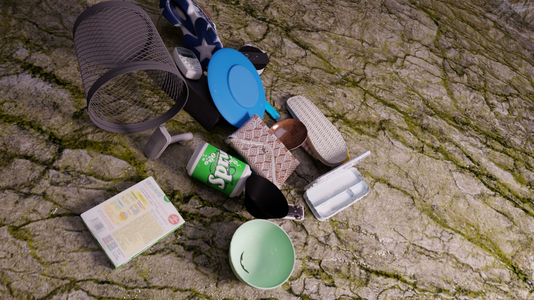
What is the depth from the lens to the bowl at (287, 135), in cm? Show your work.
Edges: (278, 121), (299, 146)
True span parallel to the image plane ≈ 9.1 cm
Apparent span = √((299 - 278)² + (146 - 121)²) = 33 px
Focal length ≈ 380 px
Depth = focal length × true span / apparent span = 380 × 9.1 / 33 = 104.8 cm
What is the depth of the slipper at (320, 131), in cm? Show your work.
Edges: (286, 101), (342, 163)
True span parallel to the image plane ≈ 24.2 cm
Apparent span = √((342 - 286)² + (163 - 101)²) = 84 px
Depth = focal length × true span / apparent span = 380 × 24.2 / 84 = 109.5 cm
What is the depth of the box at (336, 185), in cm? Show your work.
Edges: (304, 189), (370, 151)
True span parallel to the image plane ≈ 20.3 cm
Apparent span = √((370 - 304)² + (189 - 151)²) = 76 px
Depth = focal length × true span / apparent span = 380 × 20.3 / 76 = 101.5 cm
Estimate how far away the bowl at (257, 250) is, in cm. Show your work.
Edges: (261, 219), (261, 289)
True span parallel to the image plane ≈ 15.6 cm
Apparent span = 289 - 219 = 70 px
Depth = focal length × true span / apparent span = 380 × 15.6 / 70 = 84.7 cm
